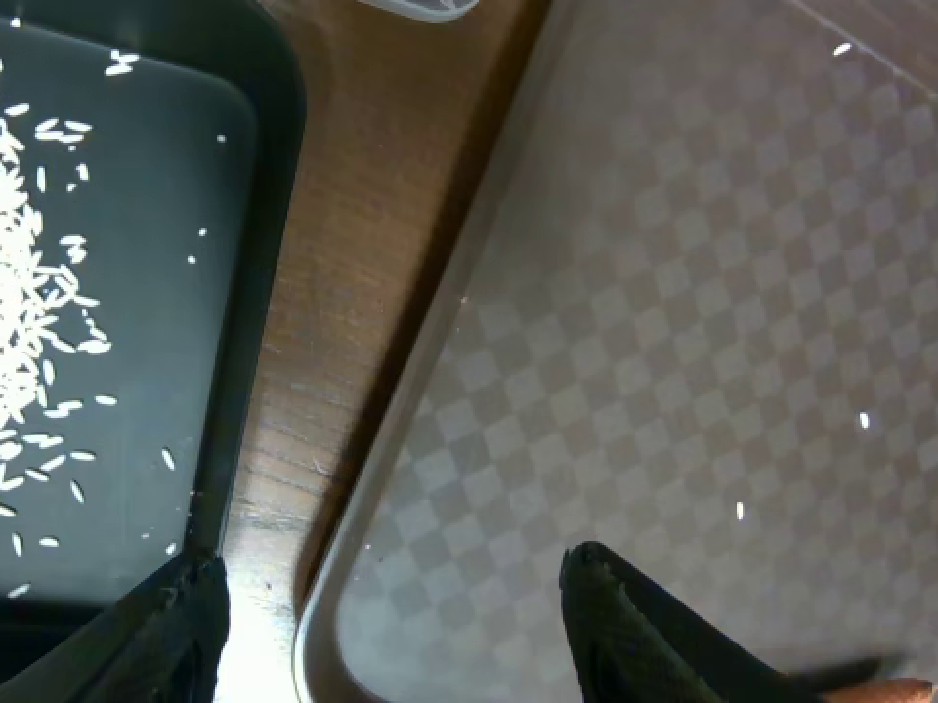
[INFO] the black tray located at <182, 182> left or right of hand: Left.
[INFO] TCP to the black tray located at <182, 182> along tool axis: 0.11m.
